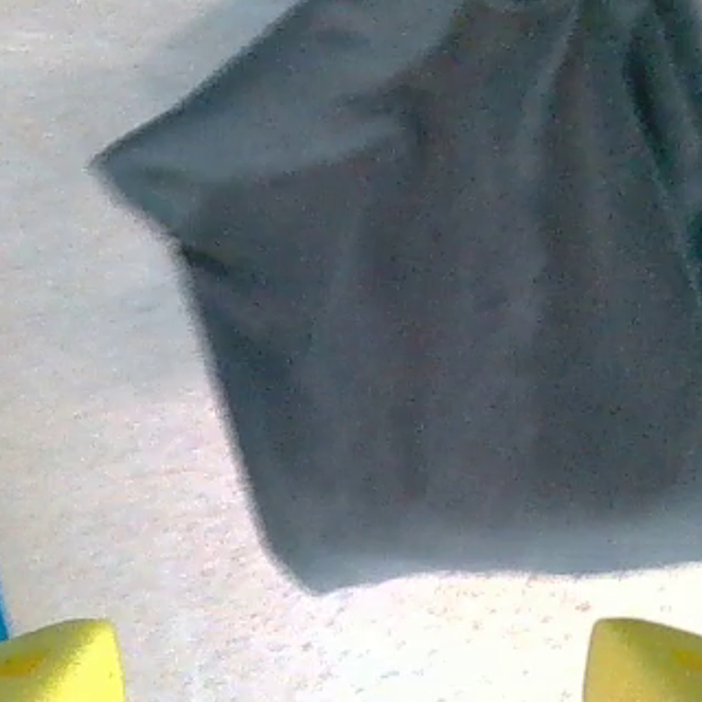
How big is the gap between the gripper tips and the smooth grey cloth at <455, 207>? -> About 18.3 cm straight-line.
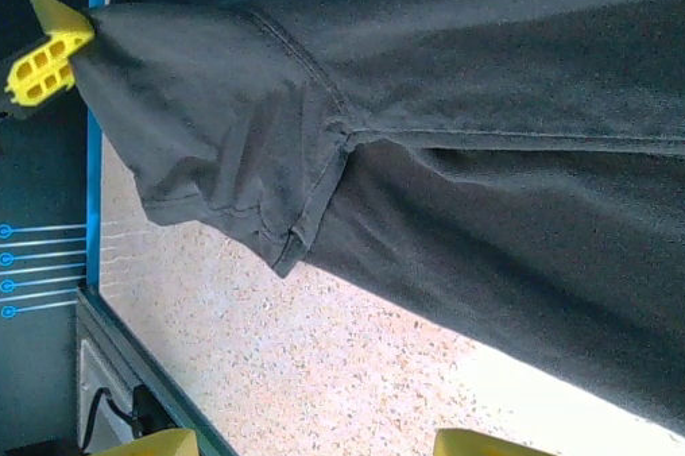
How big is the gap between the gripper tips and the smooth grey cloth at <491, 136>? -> About 16.2 cm straight-line.
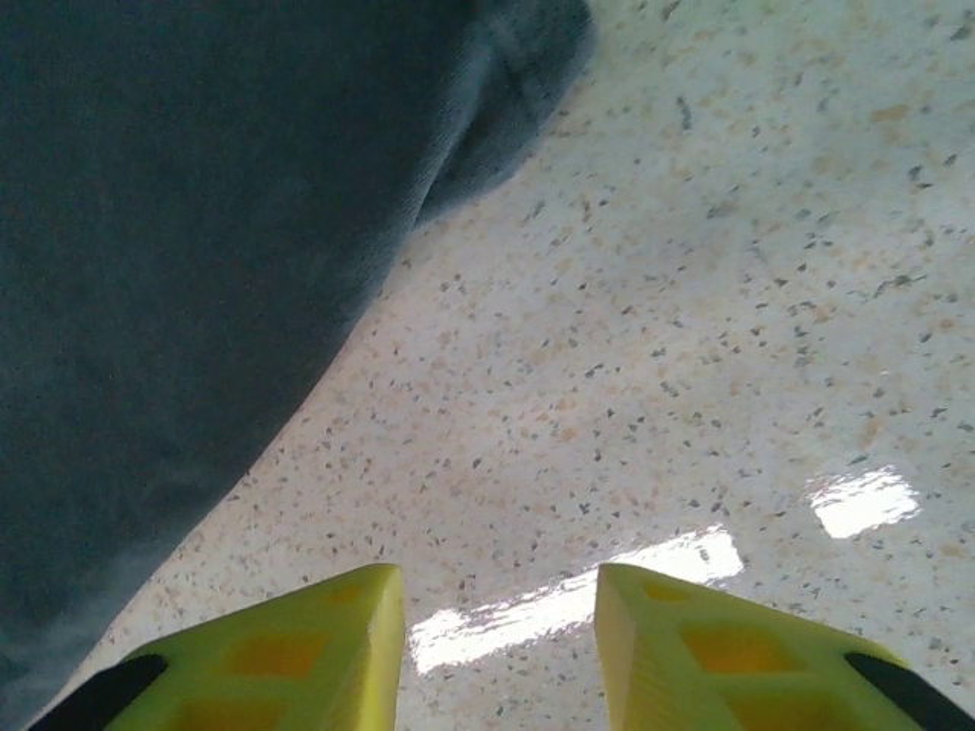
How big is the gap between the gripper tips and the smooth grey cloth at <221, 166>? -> About 14.4 cm straight-line.
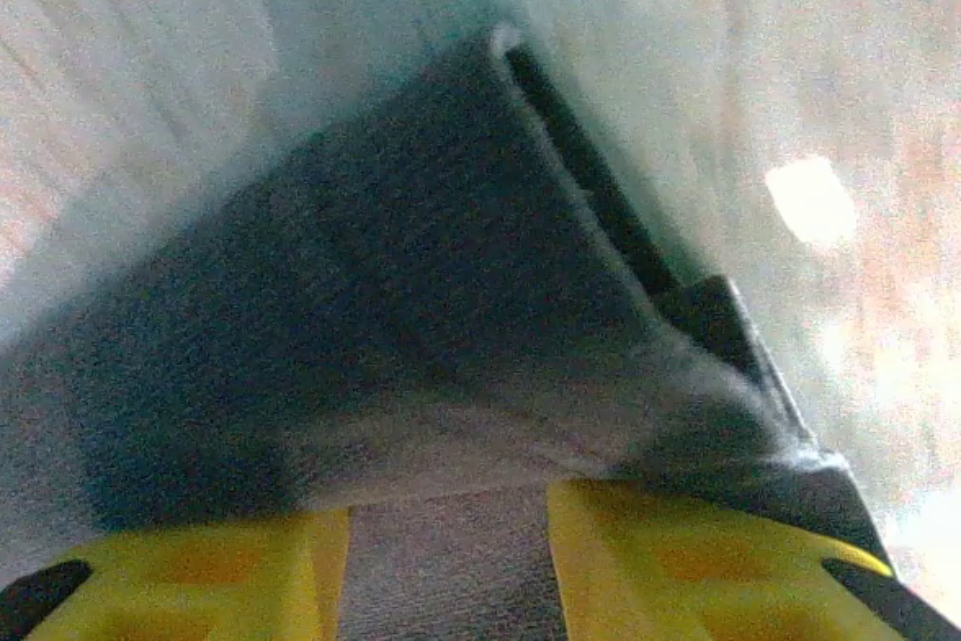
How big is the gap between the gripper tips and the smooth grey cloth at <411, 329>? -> About 4.2 cm straight-line.
